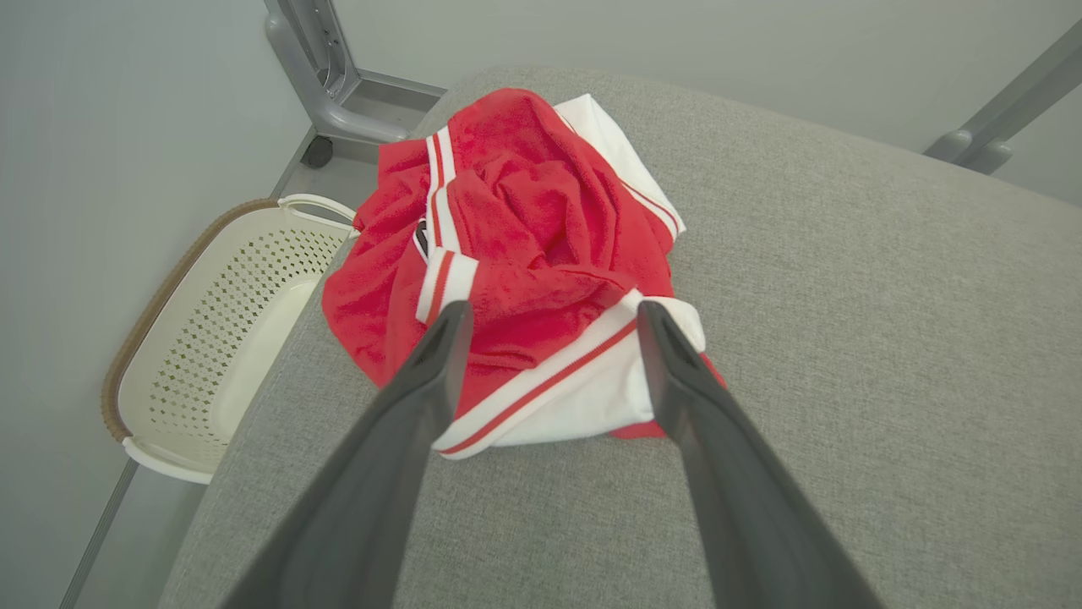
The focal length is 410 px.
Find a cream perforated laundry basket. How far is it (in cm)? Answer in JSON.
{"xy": [210, 339], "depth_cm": 49.0}
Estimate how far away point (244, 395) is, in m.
0.51
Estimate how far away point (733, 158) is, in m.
0.30
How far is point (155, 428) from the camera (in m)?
0.41
